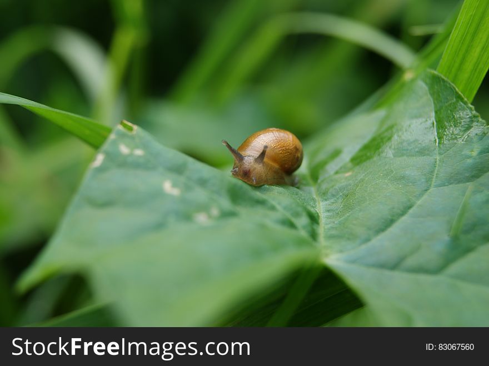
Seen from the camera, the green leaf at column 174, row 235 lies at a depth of 104 mm.
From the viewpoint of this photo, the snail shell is 149 mm away.
